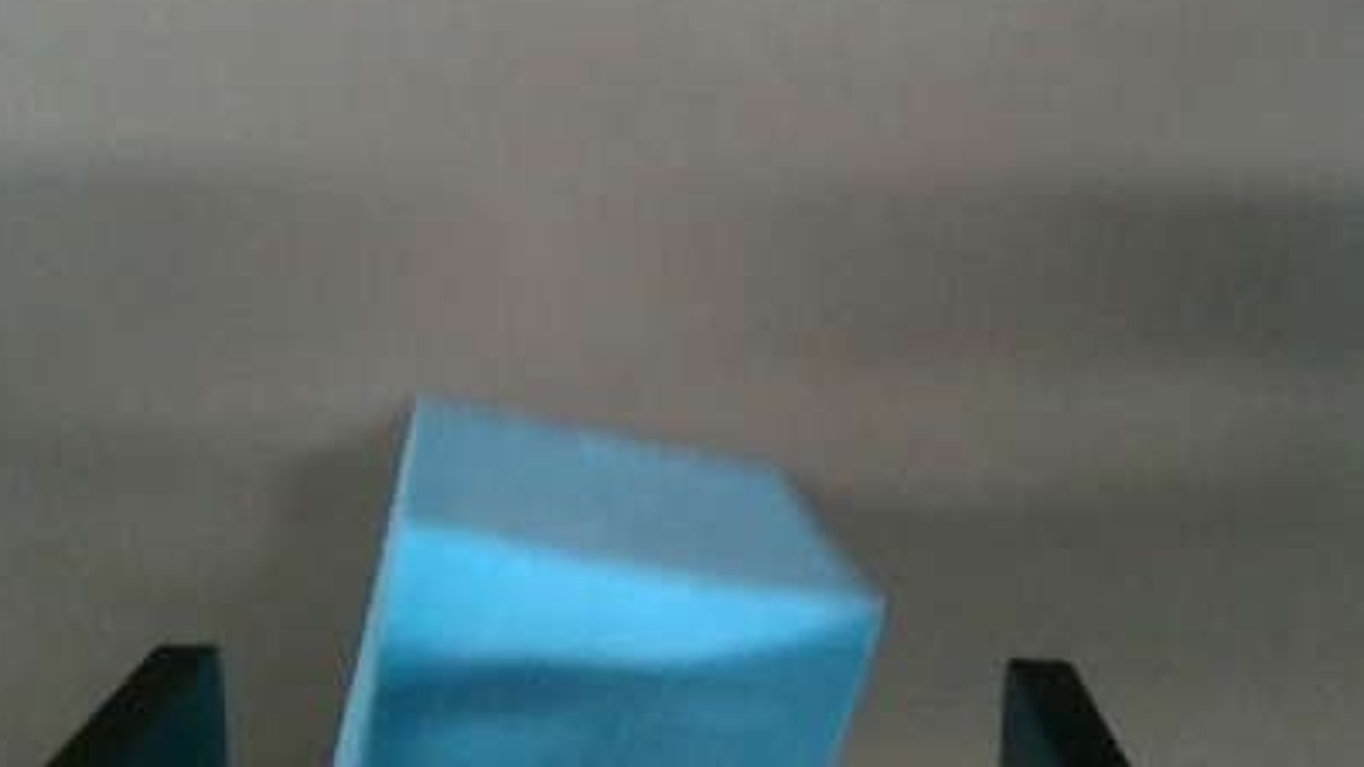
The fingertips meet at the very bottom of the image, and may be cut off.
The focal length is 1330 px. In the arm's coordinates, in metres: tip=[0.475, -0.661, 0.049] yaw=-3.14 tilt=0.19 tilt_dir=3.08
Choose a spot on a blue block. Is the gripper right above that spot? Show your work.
Blue block: pixel (588, 751)
Going straight down, the gripper lands at: (616, 735)
Offset right in the image ≈ -0.005 m
Offset up in the image ≈ 0.003 m
Image right, in the arm's axes = (cos(yaw), sin(yaw)) = (cos(-3.14), sin(-3.14)) = (-1.000, -0.002)
Image up, in the arm's axes = (-sin(yaw), cos(yaw)) = (0.002, -1.000)
Move = offset right * image right + offset up * image up = -0.005 * (-1.000, -0.002) + 0.003 * (0.002, -1.000) = (0.005, -0.003) m
Goal = tip + move = (0.475, -0.661) + (0.005, -0.003) = (0.480, -0.664) m
Distance to move = sqrt(0.005^2 + (-0.003)^2) = 0.006 m
Lined up (within 0.02 m)? 0.006 < 0.02, so yes
